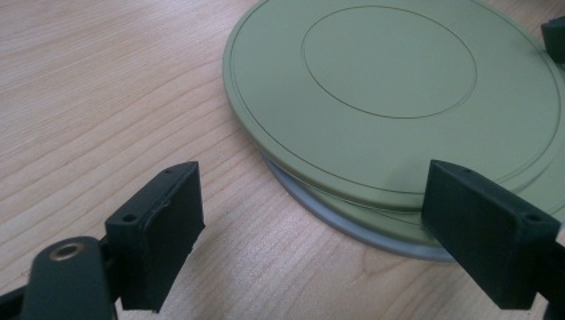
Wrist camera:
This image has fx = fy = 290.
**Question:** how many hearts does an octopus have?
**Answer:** Three

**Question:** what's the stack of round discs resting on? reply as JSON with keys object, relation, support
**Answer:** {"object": "stack of round discs", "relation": "on", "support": "wood-grain surface"}

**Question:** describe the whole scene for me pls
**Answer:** A few round, flat plate-like discs are stacked on a light wood-grain surface, with green ones over a grey-blue one. Two black gripper fingers reach in from the bottom of the view, the right one overlapping the stack. Part of another dark object shows at the upper right edge.

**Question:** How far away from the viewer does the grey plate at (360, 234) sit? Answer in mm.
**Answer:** 106 millimeters

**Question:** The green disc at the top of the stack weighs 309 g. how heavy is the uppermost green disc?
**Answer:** It weighs 309 g.

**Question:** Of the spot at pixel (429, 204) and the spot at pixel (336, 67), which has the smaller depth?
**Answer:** the spot at pixel (429, 204)

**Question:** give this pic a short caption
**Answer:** Gripper beside stacked round plates

